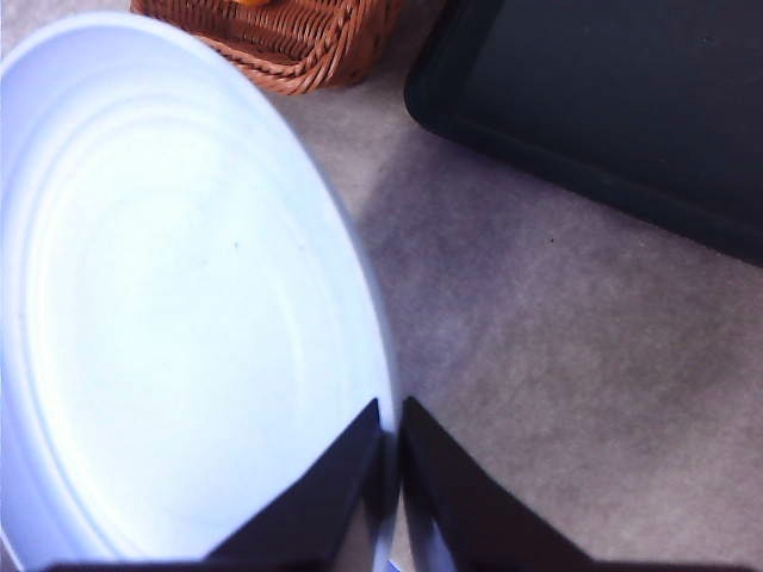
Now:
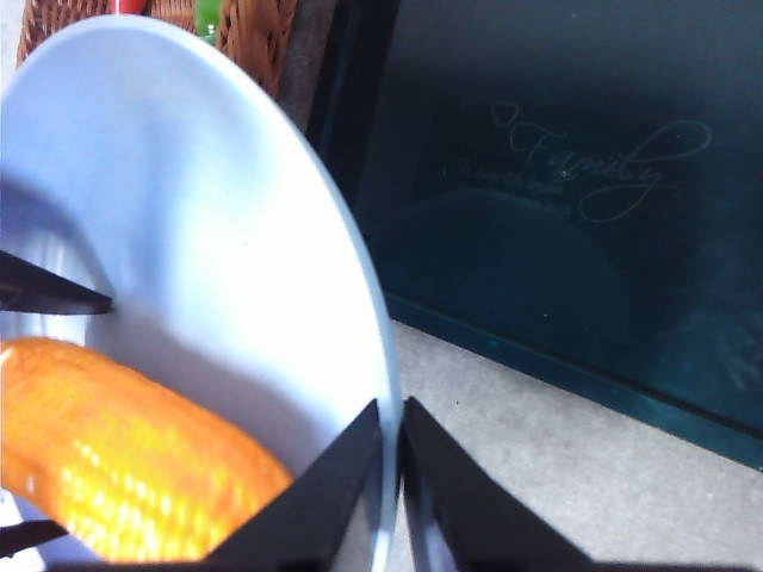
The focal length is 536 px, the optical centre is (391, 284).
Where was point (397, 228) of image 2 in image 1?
[526, 80]
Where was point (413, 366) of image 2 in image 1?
[512, 207]
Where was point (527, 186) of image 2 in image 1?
[668, 49]
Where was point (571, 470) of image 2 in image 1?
[657, 302]
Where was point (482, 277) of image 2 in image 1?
[605, 126]
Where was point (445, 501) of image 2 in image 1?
on the gripper
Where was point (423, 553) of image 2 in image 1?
on the gripper
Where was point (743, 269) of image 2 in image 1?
out of view
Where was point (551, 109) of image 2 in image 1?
out of view
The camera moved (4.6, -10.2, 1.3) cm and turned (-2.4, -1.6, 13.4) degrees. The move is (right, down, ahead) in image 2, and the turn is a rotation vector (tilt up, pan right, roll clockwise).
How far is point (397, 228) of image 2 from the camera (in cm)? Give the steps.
Match in image 1: (526, 80)
Lens distortion: small
With the camera's turn undone = (526, 80) rotated by (2.4, 1.6, -13.4) degrees = (489, 24)
Disparity in y = 24 − 228 = -204 px
Pixels from centre = 24 − 284 = -260 px
Depth = (focal length × move down − pixels from centre × move ahead) / disparity = (536 × (-10.2) − (-260) × 1.3) / (-204) = (-5467.2 − (-338)) / (-204) = -5129.2 / (-204) = 25.1 cm
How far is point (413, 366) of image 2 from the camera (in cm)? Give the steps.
Match in image 1: (512, 207)
Lens distortion: small
With the camera's turn undone = (512, 207) rotated by (2.4, 1.6, -13.4) degrees = (505, 155)
Disparity in y = 155 − 366 = -211 px
Pixels from centre = 155 − 284 = -129 px
Depth = (focal length × move down − pixels from centre × move ahead) / disparity = (536 × (-10.2) − (-129) × 1.3) / (-211) = (-5467.2 − (-167.7)) / (-211) = -5299.5 / (-211) = 25.1 cm
